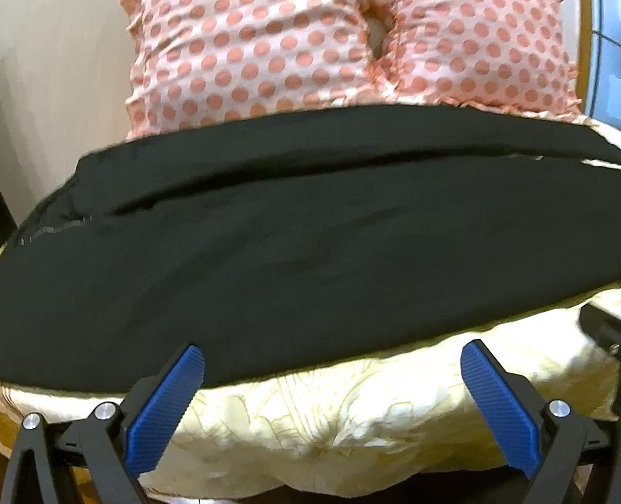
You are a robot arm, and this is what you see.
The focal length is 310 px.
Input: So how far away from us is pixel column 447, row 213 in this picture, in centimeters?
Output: 20 centimeters.
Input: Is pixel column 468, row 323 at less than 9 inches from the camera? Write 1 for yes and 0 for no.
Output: 1
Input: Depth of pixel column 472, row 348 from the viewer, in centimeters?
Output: 9 centimeters.
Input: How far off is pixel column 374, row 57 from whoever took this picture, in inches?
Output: 20 inches.
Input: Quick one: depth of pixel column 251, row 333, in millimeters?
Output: 146 millimeters.
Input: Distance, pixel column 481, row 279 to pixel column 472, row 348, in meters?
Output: 0.07 meters.
